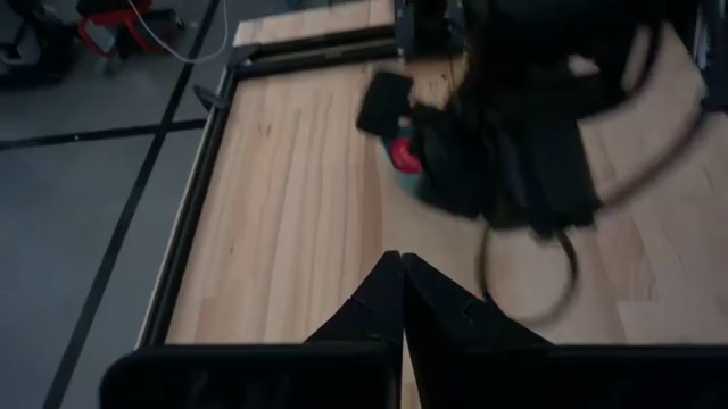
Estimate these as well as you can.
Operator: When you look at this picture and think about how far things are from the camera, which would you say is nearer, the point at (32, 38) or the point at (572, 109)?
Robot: The point at (572, 109), I think.
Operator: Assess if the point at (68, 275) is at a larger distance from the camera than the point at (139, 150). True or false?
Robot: False.
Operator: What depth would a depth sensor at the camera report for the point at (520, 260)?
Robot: The depth is 1.4 feet.
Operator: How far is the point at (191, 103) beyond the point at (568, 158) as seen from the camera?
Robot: By about 6.2 feet.
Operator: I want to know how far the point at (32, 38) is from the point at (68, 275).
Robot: Around 5.8 feet, point to point.
